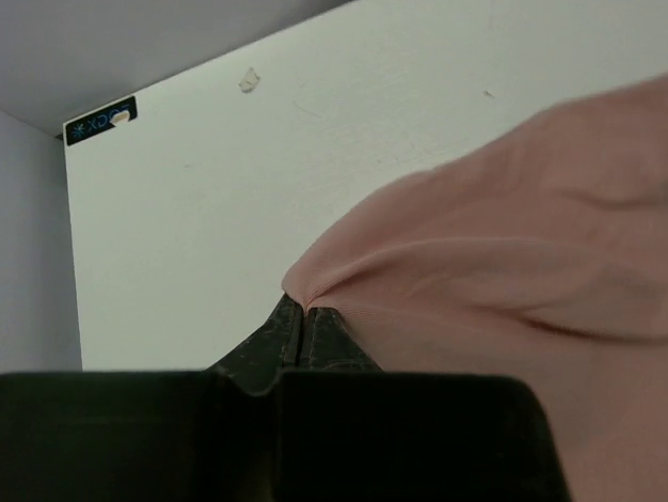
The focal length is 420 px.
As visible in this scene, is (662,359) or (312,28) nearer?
(662,359)

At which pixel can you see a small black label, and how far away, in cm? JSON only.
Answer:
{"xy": [97, 115], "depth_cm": 54.2}

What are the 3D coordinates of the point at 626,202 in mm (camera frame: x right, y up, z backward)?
(227, 38, -327)

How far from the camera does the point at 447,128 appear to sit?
42.2 cm

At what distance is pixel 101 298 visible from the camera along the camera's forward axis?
0.484 m

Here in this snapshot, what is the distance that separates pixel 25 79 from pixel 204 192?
0.828 feet

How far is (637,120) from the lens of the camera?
35.5cm

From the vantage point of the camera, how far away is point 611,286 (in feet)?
1.028

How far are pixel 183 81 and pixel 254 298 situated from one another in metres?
0.294

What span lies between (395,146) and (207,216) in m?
0.220

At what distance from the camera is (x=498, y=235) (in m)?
0.320

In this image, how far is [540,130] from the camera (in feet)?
1.219

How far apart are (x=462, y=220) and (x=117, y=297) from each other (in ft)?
1.279

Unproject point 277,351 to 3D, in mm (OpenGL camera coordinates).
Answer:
(-12, -22, -90)

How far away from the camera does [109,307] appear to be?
1.570 feet

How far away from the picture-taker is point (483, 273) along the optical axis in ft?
0.993

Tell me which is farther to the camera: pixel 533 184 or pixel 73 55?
pixel 73 55
